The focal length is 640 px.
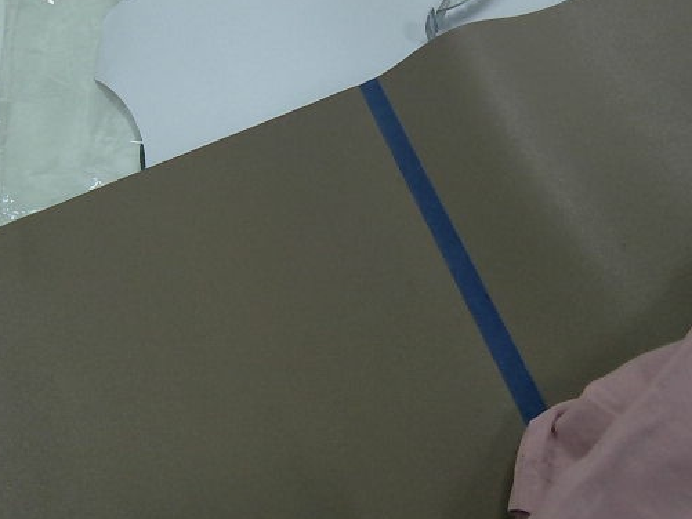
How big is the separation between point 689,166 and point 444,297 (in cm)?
12.1

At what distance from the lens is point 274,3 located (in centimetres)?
51.2

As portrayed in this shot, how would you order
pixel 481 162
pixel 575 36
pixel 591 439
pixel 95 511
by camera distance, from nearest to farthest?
pixel 591 439 < pixel 95 511 < pixel 481 162 < pixel 575 36

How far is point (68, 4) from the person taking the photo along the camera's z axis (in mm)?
559

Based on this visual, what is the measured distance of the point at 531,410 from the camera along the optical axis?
0.803ft

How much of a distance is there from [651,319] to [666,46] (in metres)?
0.14

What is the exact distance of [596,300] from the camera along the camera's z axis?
25.9 centimetres

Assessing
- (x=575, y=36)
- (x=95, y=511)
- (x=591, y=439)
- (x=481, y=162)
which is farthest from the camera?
(x=575, y=36)

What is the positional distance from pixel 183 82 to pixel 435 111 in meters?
0.25

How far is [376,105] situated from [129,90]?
0.851 ft

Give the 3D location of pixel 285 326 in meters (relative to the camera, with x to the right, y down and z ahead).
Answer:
(-0.026, 0.029, 0.278)

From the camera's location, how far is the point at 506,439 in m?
0.24

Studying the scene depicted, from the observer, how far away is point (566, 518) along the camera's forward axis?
22.6 centimetres

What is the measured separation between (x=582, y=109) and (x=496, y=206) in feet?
0.21

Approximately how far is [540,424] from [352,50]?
32.5 centimetres

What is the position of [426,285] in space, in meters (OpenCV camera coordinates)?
(0.034, 0.011, 0.275)

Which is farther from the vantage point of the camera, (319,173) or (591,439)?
(319,173)

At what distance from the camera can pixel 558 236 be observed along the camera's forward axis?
274mm

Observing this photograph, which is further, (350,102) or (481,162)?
(350,102)

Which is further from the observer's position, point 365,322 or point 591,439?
point 365,322

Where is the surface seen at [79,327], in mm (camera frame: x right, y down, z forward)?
(-124, 32, 296)

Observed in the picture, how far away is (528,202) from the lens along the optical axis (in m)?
0.28

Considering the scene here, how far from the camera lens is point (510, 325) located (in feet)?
0.85
